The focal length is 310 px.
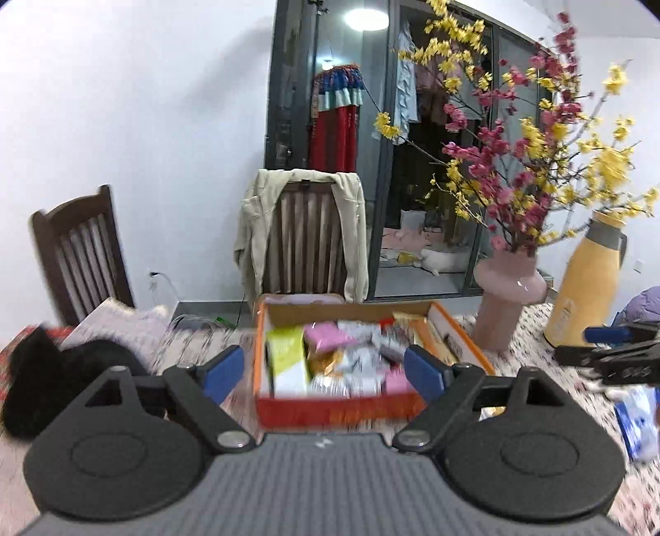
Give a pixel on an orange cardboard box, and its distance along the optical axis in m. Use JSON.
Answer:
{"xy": [338, 406], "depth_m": 0.344}

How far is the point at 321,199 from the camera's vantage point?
1.259 meters

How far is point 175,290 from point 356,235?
1179mm

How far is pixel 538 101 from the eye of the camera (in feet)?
6.156

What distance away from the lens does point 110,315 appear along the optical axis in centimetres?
51.9

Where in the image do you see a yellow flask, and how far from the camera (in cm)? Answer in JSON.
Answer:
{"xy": [586, 285], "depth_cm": 45.9}

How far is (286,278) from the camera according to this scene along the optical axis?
132.8 cm

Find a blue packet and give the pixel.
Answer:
(637, 425)

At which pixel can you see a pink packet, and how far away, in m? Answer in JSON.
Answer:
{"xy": [328, 332], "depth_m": 0.506}

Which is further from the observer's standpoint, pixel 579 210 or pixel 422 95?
pixel 422 95

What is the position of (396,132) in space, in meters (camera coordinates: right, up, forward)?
(0.113, 0.222, 0.442)

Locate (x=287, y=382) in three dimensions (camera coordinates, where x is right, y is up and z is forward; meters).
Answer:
(-0.050, -0.147, 0.394)

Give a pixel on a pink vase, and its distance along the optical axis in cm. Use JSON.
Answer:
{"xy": [505, 301], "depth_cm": 49.4}

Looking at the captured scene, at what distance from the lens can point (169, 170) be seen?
4.844 feet

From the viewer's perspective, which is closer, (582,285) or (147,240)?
(582,285)

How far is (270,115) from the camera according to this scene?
63.08 inches

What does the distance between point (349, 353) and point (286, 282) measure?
89.5 cm

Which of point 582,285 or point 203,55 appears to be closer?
point 582,285

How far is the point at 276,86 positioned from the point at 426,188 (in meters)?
2.666

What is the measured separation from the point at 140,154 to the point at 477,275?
1.392 m

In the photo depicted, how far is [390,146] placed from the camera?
1.899 metres

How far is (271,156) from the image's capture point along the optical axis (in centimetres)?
168.6
